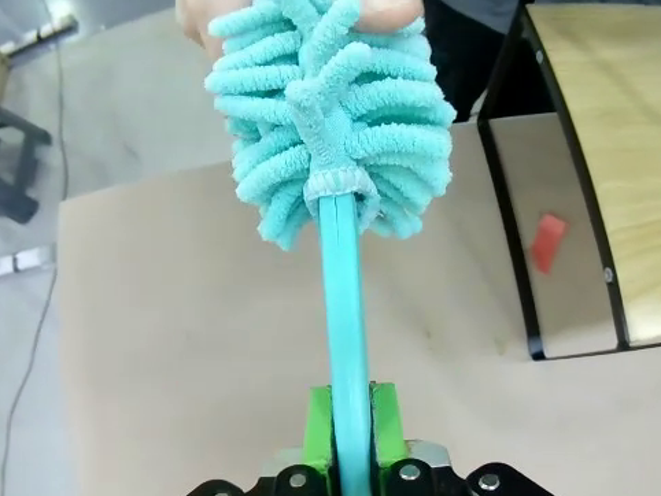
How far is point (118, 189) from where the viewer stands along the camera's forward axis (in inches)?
16.94

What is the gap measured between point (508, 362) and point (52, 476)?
1.41 m

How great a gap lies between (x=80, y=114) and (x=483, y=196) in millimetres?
1552

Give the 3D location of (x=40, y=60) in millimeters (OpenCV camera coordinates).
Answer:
(-1122, -745, 1618)

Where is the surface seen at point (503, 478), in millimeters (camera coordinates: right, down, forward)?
(38, 49, 95)

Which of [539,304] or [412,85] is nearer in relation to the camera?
[412,85]

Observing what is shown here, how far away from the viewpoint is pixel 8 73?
5.330 feet

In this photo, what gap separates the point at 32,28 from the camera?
1.67 meters

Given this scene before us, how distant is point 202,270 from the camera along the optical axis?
40.5 centimetres

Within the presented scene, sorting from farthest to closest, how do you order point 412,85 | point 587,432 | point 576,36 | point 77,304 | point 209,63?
point 209,63 > point 77,304 > point 587,432 > point 576,36 > point 412,85

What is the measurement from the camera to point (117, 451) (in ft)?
1.23

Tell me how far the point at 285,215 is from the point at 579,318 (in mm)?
319

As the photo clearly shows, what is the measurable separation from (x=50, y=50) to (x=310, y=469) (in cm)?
204.8

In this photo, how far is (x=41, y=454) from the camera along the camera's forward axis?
1231mm

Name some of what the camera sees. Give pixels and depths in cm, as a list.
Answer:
- teal duster (329,114): 12.3 cm

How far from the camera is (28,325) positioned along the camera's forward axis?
1336 mm

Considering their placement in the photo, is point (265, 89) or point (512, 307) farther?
point (512, 307)

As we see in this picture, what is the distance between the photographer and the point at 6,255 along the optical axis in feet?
4.63
